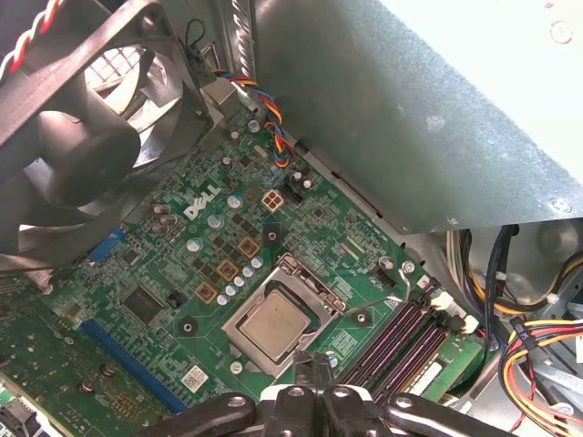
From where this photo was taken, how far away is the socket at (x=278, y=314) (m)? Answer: Depth: 0.217m.
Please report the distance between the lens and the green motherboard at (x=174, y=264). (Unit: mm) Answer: 223mm or so.
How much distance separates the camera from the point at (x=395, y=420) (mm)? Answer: Depth: 97mm.
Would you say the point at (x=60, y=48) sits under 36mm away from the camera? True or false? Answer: False.
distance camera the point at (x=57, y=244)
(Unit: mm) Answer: It's about 150mm away.
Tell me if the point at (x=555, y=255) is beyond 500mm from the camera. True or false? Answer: False.
